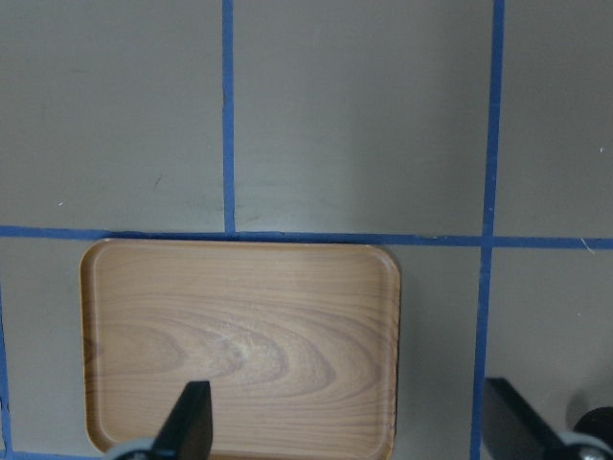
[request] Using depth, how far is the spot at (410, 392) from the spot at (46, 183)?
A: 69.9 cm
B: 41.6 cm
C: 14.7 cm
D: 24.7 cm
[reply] B: 41.6 cm
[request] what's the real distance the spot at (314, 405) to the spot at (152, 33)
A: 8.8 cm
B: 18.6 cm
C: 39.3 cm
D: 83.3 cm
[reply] C: 39.3 cm
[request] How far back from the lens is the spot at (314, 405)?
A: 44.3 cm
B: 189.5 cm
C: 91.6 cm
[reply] A: 44.3 cm
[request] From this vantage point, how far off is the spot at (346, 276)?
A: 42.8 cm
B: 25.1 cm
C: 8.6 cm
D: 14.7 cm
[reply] A: 42.8 cm
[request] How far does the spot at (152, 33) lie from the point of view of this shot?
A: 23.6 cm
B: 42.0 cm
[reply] B: 42.0 cm
